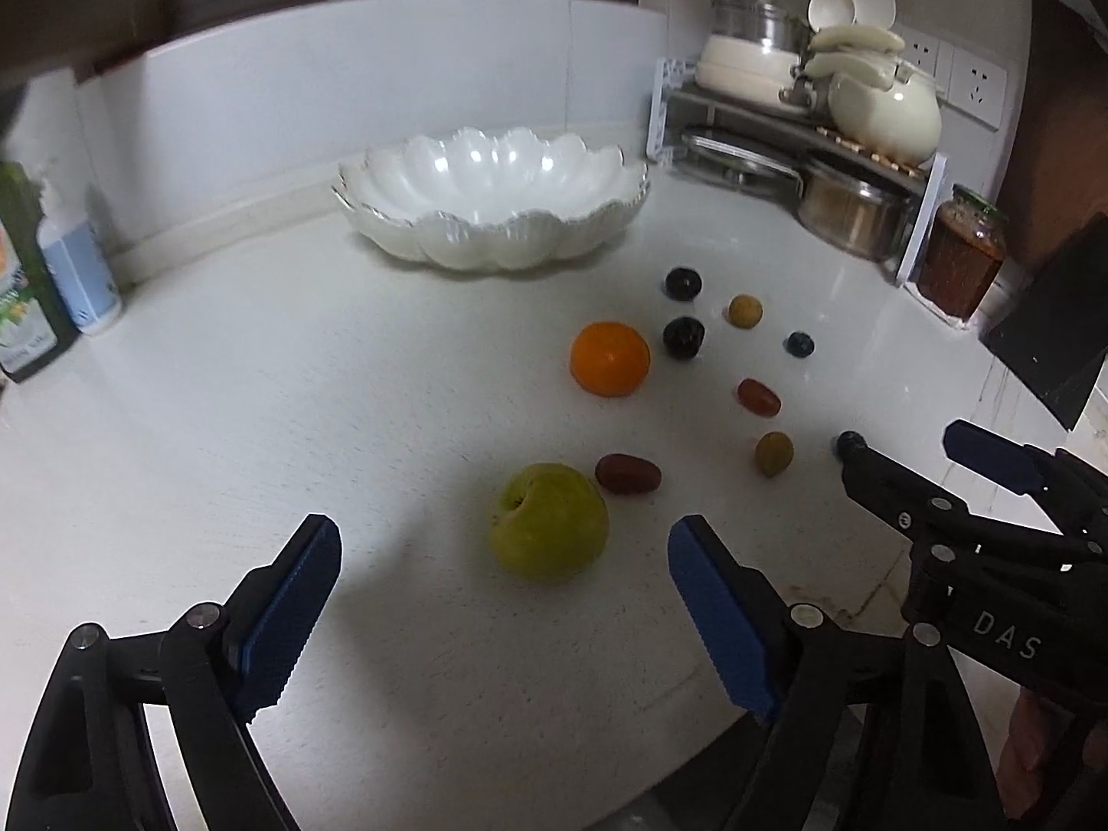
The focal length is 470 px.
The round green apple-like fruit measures 45 mm across.
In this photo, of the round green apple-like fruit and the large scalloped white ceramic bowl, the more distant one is the large scalloped white ceramic bowl.
